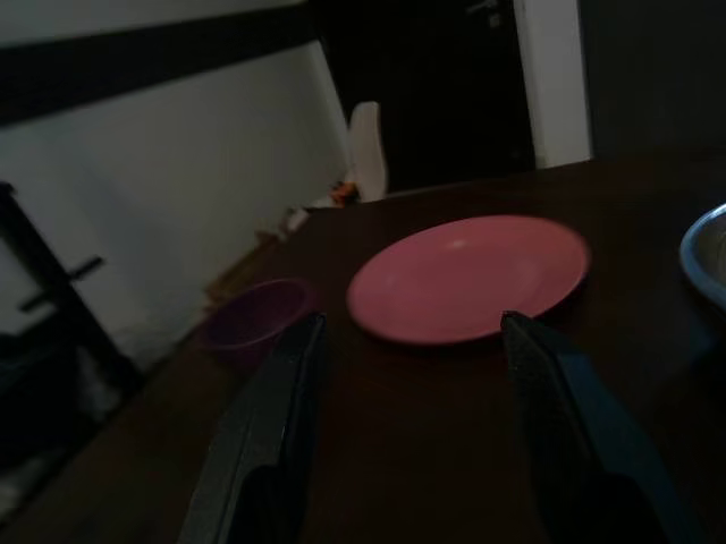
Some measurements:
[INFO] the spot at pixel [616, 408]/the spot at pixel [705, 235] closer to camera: The spot at pixel [616, 408].
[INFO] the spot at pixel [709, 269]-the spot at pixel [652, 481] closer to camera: The spot at pixel [652, 481].
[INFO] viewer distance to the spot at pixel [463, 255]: 45.4 centimeters.
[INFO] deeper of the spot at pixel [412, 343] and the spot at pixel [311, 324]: The spot at pixel [412, 343].
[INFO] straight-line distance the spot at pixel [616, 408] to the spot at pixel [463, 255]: 38.6 centimeters.
